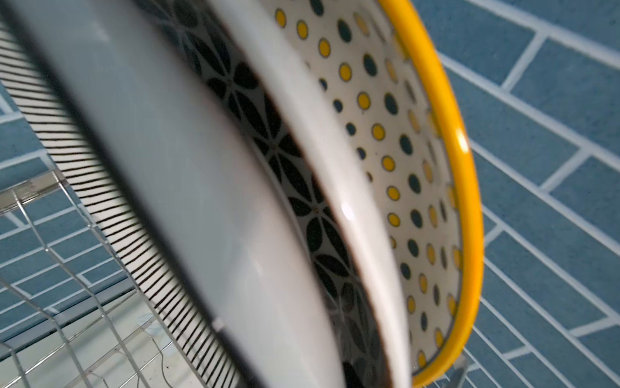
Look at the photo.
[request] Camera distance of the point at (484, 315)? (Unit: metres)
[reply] 0.313
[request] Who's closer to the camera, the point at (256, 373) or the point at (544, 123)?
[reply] point at (256, 373)
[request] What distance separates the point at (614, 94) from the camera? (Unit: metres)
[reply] 0.184
